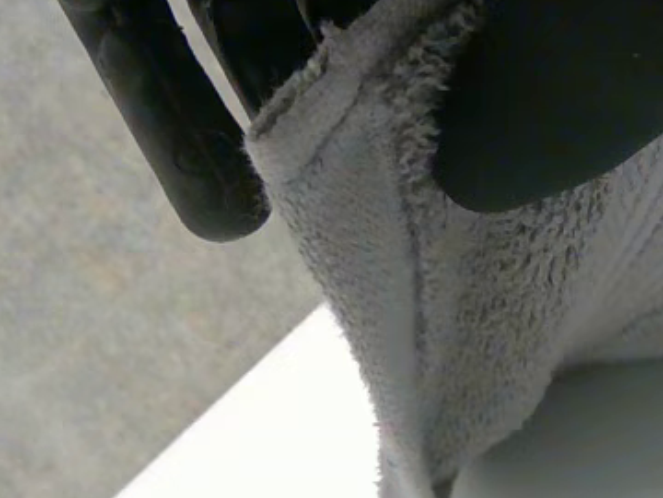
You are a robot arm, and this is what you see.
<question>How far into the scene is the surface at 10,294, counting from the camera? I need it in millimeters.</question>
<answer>roughly 613 millimeters</answer>
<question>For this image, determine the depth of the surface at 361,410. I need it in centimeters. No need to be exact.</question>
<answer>roughly 51 centimeters</answer>
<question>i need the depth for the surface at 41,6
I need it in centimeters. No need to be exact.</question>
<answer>roughly 60 centimeters</answer>
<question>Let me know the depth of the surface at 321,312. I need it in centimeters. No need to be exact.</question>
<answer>roughly 66 centimeters</answer>
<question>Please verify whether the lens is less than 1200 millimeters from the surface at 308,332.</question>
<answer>yes</answer>
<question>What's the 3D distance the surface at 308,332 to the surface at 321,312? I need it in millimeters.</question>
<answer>roughly 24 millimeters</answer>
